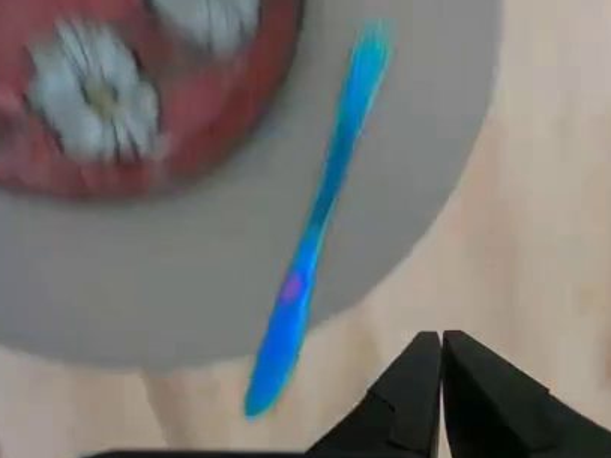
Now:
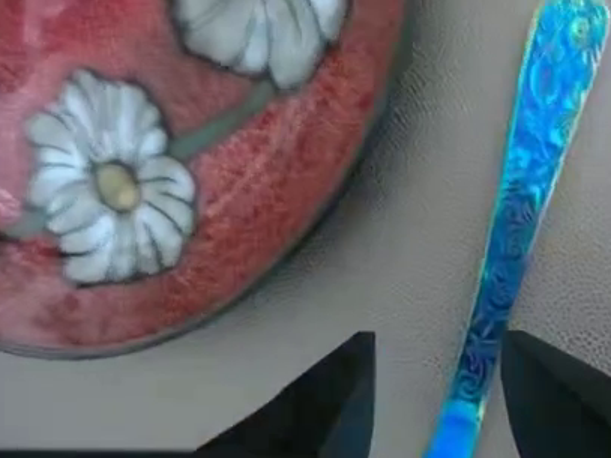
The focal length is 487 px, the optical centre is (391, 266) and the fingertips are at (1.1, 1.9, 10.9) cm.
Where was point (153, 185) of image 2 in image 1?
[130, 99]
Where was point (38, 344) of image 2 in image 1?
[54, 193]
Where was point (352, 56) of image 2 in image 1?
[263, 43]
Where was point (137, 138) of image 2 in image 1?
[117, 68]
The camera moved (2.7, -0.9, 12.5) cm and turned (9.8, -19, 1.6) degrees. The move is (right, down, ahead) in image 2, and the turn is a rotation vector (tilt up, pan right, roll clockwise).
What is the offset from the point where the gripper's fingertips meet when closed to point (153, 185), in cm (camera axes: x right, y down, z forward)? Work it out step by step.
Match in image 1: (130, 99)
Lens distortion: small
Corrected for the turn = (130, 99) rotated by (-9.8, 19, -1.6) degrees = (316, 205)
Shift in x = 316 - 153 = 163 px
Pixels from centre = 316 - 391 = -75 px
Depth = (focal length · move right - pixels from centre · move ahead) / shift = (487 · 2.7 - (-75) · 12.5) / 163 = (1314.9 - (-937.5)) / 163 = 2252.4 / 163 = 13.8 cm
Right of the camera = (x - centre x) · depth / focal length = (153 - 391) · 13.8 / 487 = -6.7 cm
Down from the camera = (y - centre y) · depth / focal length = (185 - 266) · 13.8 / 487 = -2.3 cm
From the fingertips = (right, down, depth) - fingertips = (-6.7, -2.3, 13.8) - (1.1, 1.9, 10.9) = (-7.8, -4.2, 2.9) cm
Between the fingers? no
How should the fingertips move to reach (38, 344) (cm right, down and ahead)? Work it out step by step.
Match in image 1: (54, 193)
Lens distortion: small
Corrected for the turn = (54, 193) rotated by (-9.8, 19, -1.6) degrees = (256, 288)
Shift in x = 256 - 38 = 218 px
Pixels from centre = 256 - 391 = -135 px
Depth = (focal length · move right - pixels from centre · move ahead) / shift = (487 · 2.7 - (-135) · 12.5) / 218 = (1314.9 - (-1687.5)) / 218 = 3002.4 / 218 = 13.8 cm
Right of the camera = (x - centre x) · depth / focal length = (38 - 391) · 13.8 / 487 = -10.0 cm
Down from the camera = (y - centre y) · depth / focal length = (344 - 266) · 13.8 / 487 = 2.2 cm
From the fingertips = (right, down, depth) - fingertips = (-10.0, 2.2, 13.8) - (1.1, 1.9, 10.9) = (-11.1, 0.3, 2.9) cm
Between the fingers? no
